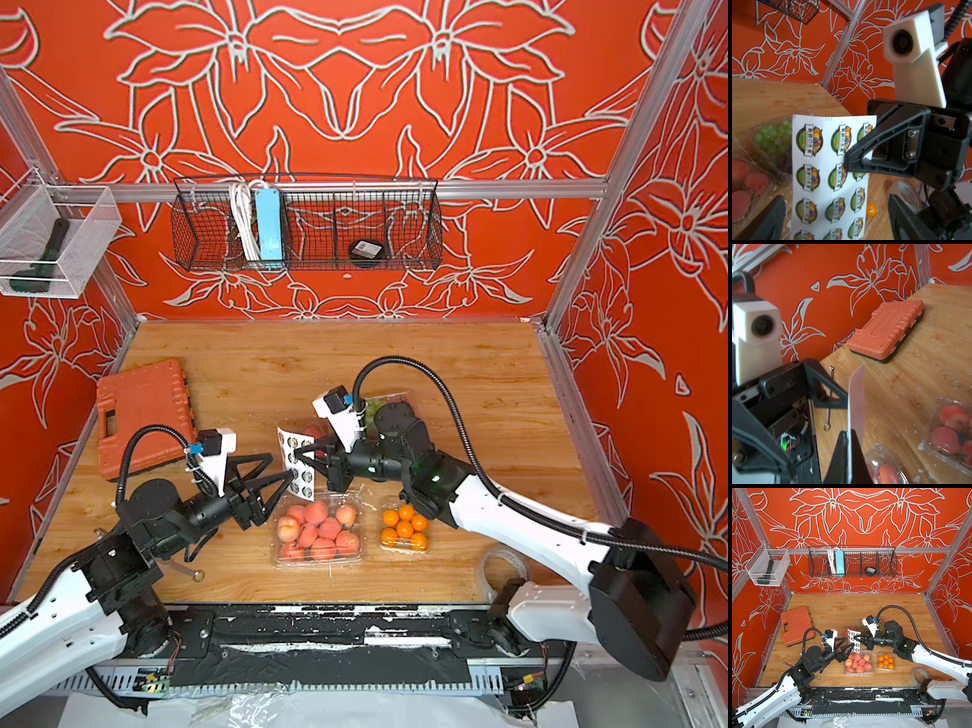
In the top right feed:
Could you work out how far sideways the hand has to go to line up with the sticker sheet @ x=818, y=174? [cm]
1.3 cm left.
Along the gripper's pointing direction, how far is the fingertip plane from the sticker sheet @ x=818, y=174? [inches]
About 0.8 in.
